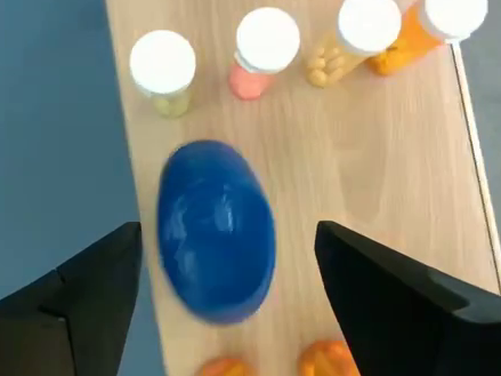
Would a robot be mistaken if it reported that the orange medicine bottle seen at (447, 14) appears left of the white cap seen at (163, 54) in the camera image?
Yes.

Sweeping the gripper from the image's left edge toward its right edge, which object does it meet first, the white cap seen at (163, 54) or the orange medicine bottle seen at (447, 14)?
The white cap.

